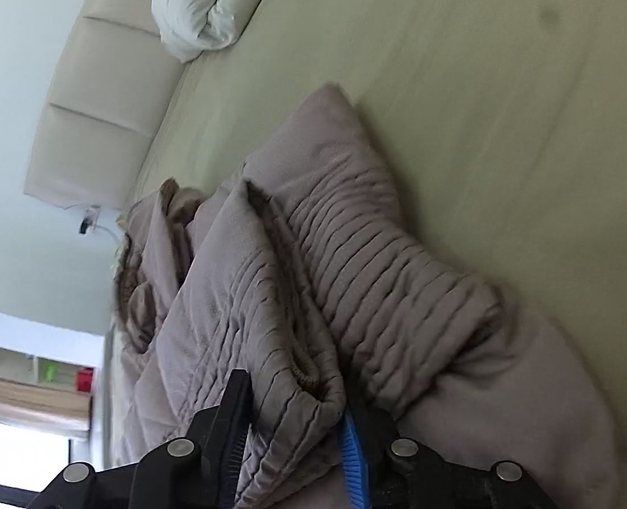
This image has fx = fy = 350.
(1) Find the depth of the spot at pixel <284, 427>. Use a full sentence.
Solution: From the viewpoint of this photo, the spot at pixel <284, 427> is 9.3 centimeters away.
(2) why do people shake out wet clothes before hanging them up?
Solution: It gets rid of some creases and helps them dry faster.
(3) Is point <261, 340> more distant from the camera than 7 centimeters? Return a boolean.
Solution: true
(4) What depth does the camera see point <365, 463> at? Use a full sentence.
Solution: From the lens, point <365, 463> is about 7.0 centimeters away.
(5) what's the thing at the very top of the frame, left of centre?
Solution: a rolled or bunched white cloth
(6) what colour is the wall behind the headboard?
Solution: The wall is a pale bluish white.
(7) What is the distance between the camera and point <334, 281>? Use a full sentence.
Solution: Point <334, 281> is at a depth of 12.3 centimeters.
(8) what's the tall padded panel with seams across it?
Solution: a bed headboard
